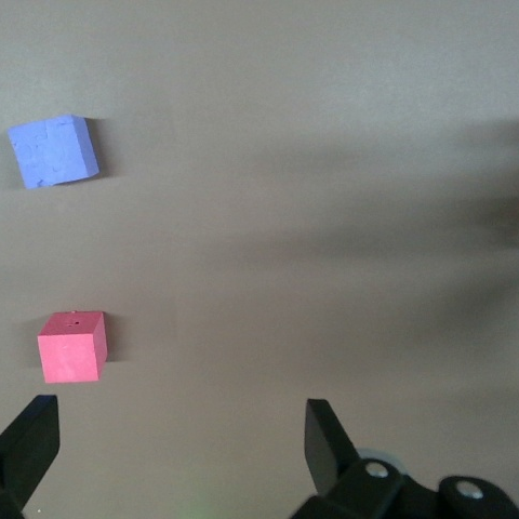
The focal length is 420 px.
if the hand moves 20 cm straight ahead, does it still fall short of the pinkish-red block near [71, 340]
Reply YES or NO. YES
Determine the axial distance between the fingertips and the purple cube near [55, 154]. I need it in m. Counting only the direction the gripper points, the purple cube near [55, 154] is ahead of the jaw tips by 0.245 m.
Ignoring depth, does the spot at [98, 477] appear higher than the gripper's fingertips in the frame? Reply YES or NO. NO.
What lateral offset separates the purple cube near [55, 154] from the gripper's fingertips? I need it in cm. Lining my fingers up with the purple cube near [55, 154] takes a sideways move of 13.5 cm left.
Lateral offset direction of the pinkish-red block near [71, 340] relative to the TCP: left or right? To center on the pinkish-red block near [71, 340], the arm must translate left.
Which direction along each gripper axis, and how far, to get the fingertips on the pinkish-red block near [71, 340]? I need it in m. In the gripper's own frame, the offset from the fingertips to the pinkish-red block near [71, 340] is 0.139 m left, 0.045 m down and 0.286 m forward.
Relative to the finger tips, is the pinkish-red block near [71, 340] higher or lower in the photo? In the photo, the pinkish-red block near [71, 340] appears higher than the finger tips.
